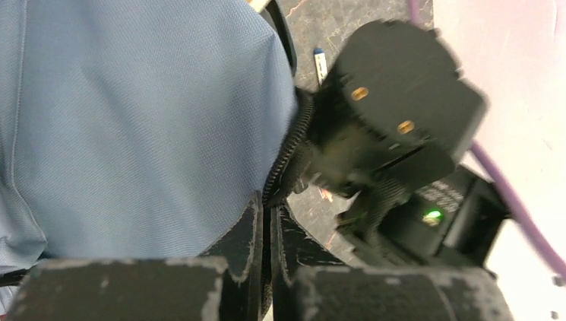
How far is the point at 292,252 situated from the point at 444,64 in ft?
0.344

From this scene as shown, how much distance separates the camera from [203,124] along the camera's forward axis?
0.190 m

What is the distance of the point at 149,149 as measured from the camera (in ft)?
0.653

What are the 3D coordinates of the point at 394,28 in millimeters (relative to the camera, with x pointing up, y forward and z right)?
(55, 137, 46)

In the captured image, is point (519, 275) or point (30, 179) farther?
point (519, 275)

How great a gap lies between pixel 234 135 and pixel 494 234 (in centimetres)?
15.9

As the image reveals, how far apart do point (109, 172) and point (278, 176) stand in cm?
12.8

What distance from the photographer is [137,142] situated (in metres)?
0.199

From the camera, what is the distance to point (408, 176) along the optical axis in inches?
6.19

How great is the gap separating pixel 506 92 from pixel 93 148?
0.652 m

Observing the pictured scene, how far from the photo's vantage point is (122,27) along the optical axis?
18.3cm

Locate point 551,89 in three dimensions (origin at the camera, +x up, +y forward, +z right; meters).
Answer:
(0.115, 0.537, 0.432)

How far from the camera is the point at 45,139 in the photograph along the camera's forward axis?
199 mm

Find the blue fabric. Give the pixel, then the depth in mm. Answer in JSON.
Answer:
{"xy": [119, 113], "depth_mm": 195}

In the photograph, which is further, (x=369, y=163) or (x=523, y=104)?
(x=523, y=104)

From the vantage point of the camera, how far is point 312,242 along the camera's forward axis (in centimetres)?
9.1

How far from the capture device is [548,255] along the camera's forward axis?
19.1 centimetres

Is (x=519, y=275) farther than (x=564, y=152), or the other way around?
(x=519, y=275)
